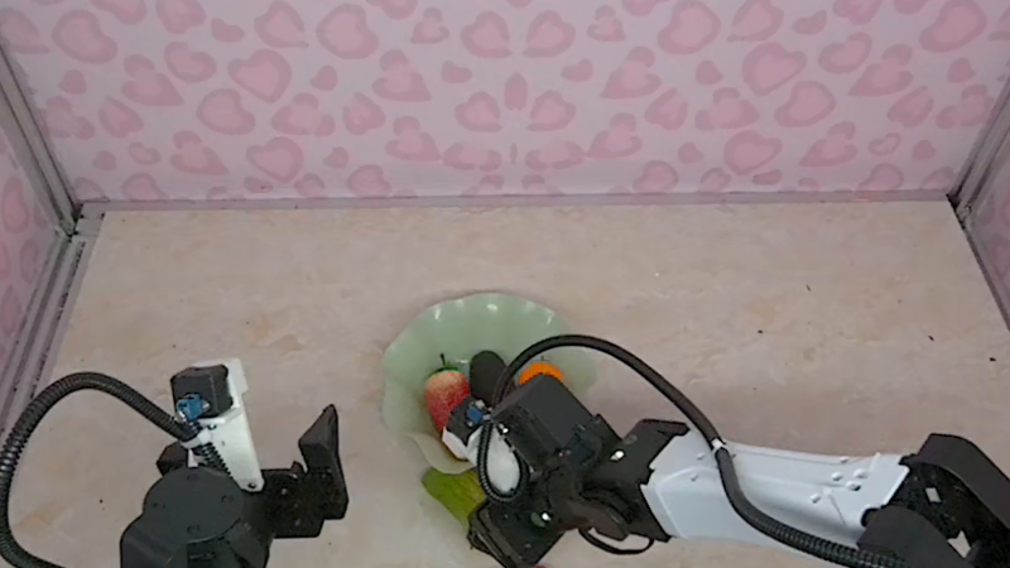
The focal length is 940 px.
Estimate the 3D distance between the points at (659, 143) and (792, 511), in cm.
71.6
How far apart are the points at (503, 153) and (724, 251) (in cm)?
30.7
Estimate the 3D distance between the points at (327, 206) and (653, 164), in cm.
43.3
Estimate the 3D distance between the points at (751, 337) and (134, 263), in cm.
76.3
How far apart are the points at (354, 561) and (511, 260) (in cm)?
42.7
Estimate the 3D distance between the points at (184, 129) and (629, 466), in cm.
76.1
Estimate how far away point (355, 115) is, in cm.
116.8
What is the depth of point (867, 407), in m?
1.04
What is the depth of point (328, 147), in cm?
120.1
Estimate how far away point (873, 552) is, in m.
0.49
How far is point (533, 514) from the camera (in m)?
0.80
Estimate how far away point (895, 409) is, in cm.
103.9
